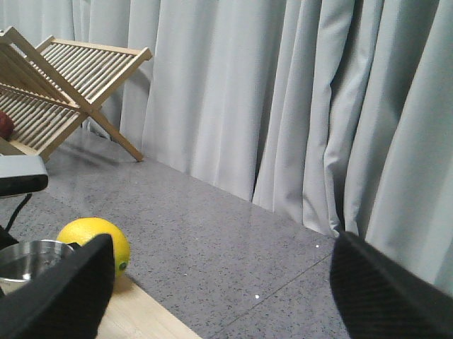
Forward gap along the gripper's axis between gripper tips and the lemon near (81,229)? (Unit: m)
~0.217 meters
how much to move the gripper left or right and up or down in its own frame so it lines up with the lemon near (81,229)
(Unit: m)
left by 0.151 meters, down by 0.122 meters
